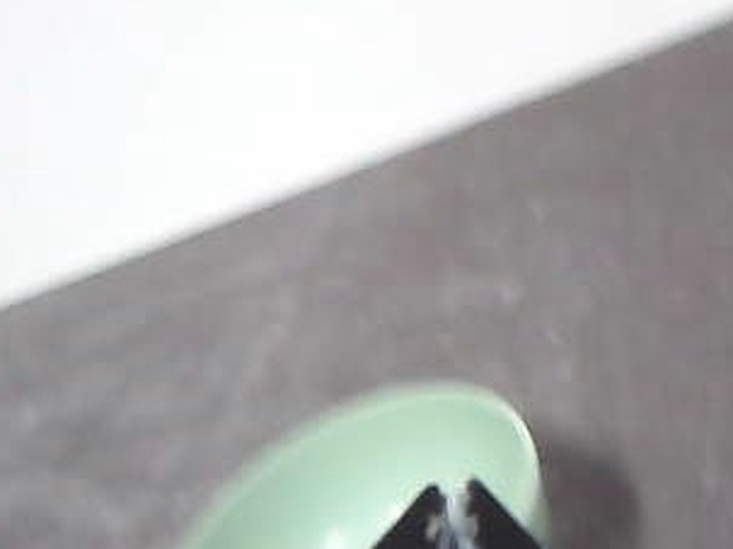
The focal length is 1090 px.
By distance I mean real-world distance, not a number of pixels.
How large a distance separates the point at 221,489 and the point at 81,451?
0.462 ft

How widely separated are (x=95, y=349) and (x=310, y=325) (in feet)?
0.648

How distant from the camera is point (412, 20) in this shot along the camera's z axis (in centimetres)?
77.3

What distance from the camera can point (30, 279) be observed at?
0.912 metres

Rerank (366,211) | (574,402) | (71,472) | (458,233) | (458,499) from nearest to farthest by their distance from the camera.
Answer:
(458,499) < (574,402) < (71,472) < (458,233) < (366,211)

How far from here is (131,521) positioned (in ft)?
1.793

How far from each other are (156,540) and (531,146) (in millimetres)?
371

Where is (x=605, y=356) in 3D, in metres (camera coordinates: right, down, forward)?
(0.107, 0.037, 0.478)

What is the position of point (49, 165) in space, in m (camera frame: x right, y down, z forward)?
(-0.241, -0.083, 0.861)

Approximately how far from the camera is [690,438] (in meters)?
0.406

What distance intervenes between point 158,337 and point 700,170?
0.369 meters

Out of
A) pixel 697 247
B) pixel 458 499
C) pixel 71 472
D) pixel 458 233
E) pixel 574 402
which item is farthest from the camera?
pixel 458 233

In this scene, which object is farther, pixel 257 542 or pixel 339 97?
pixel 339 97

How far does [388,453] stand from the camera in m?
0.412

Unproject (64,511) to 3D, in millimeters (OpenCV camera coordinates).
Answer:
(-158, 125, 586)

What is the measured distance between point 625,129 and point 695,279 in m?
0.214

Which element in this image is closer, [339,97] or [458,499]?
[458,499]

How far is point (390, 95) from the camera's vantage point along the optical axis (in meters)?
0.801

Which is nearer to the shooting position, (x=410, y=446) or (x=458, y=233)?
(x=410, y=446)

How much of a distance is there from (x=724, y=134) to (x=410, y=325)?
0.700 ft

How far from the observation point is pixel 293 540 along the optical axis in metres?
0.404

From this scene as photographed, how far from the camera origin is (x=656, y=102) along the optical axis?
702mm

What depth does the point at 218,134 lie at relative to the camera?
32.73 inches
